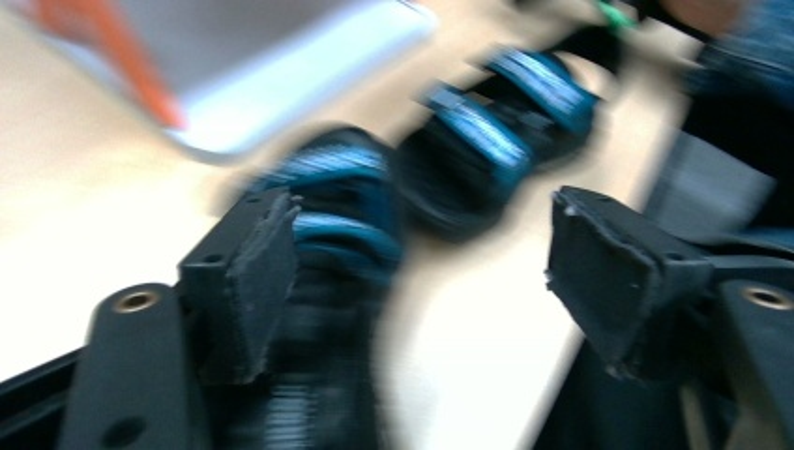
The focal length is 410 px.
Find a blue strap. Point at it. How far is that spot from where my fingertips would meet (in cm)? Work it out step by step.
Where the fingertips would meet: at (415, 207), depth ≈ 10.8 cm
Blue strap: at (532, 72), depth ≈ 23.2 cm
Ahead = object depth - fingertip depth = 23.2 - 10.8 = 12.4 cm
Right of the fingertips ≈ 7.3 cm
Down from the fingertips ≈ -8.3 cm
Straight-line distance = √(ahead² + right² + down²) = √(12.4² + 7.3² + (-8.3)²) = 16.6 cm
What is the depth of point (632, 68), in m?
0.398
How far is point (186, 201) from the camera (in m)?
0.222
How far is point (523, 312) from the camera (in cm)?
22.5
